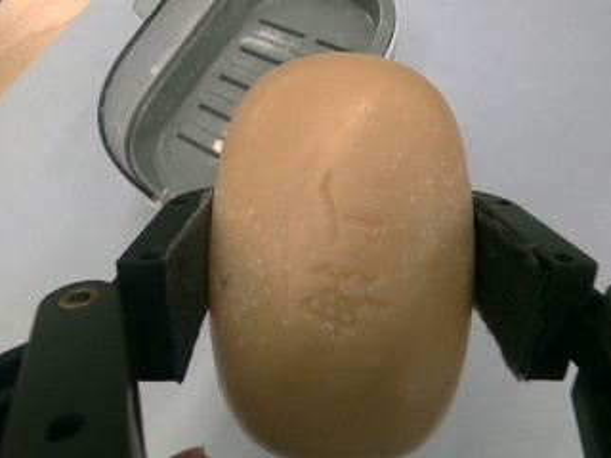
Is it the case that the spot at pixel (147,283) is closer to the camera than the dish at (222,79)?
Yes.
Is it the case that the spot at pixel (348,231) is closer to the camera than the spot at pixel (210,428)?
Yes.
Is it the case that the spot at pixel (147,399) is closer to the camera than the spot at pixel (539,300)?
No.
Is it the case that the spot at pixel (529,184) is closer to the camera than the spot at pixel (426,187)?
No.
